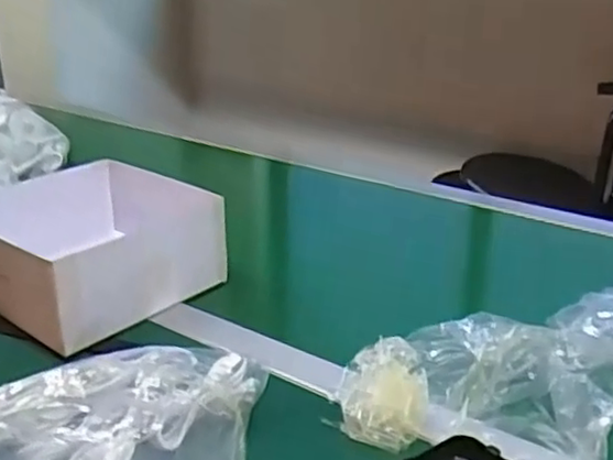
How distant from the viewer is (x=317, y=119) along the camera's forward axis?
100.21 inches

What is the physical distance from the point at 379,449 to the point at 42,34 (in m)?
1.623

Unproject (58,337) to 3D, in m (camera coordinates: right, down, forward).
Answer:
(-0.212, 0.092, 0.625)

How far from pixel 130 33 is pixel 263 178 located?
631 mm

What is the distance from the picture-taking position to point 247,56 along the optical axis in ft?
7.873

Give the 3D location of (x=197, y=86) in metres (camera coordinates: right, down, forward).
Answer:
(-0.352, -0.463, 2.371)

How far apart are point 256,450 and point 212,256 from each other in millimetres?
245

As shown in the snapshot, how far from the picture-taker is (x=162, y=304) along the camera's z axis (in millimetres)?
708

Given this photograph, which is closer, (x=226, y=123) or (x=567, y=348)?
(x=567, y=348)

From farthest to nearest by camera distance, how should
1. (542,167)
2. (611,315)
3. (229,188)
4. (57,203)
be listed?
(229,188) → (542,167) → (57,203) → (611,315)

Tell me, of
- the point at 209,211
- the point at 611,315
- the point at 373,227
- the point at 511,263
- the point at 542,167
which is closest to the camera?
the point at 611,315

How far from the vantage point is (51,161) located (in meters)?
1.024

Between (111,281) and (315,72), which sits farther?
(315,72)

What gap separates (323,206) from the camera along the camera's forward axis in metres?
1.272

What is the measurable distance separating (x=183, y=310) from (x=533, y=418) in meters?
0.354

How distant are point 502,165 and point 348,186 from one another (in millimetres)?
514

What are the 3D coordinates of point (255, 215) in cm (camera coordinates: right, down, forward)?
(-16.3, -4.8, 236.9)

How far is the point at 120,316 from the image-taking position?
0.670 meters

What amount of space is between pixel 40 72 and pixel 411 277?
116.5 cm

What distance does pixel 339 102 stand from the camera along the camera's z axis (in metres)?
2.522

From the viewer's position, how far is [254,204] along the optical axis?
2.355 meters

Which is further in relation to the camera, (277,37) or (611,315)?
(277,37)

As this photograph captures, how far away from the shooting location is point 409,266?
1218mm
